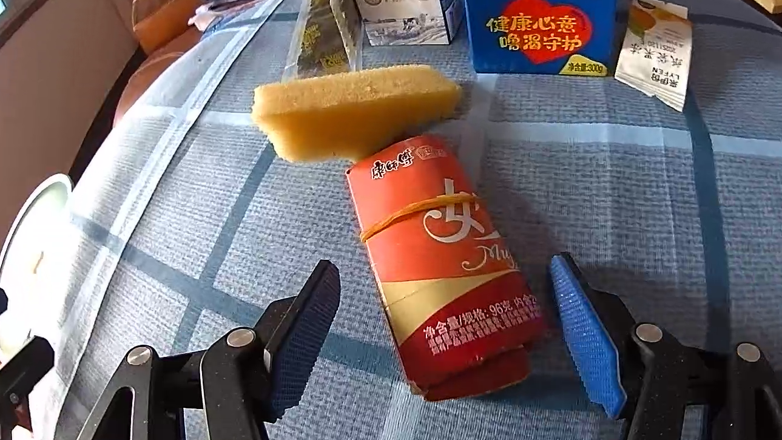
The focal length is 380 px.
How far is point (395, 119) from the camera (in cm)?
15.9
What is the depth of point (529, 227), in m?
0.133
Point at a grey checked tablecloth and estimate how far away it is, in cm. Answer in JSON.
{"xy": [717, 206], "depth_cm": 11.9}
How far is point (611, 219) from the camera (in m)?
0.127
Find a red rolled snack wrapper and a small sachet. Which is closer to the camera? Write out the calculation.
Red rolled snack wrapper: pixel (451, 261), depth ≈ 10.8 cm
Small sachet: pixel (657, 54), depth ≈ 15.5 cm
Comparison: 10.8 < 15.5
Closer: red rolled snack wrapper
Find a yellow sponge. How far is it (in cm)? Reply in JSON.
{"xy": [353, 109], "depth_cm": 14.8}
